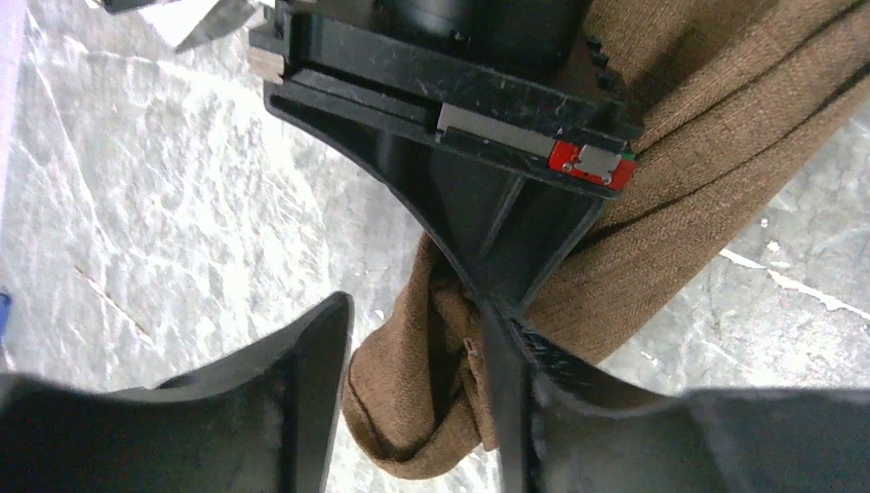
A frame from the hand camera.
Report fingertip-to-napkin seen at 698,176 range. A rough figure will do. 4 inches
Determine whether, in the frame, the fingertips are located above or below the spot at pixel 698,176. below
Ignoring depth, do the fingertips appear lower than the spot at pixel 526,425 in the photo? no
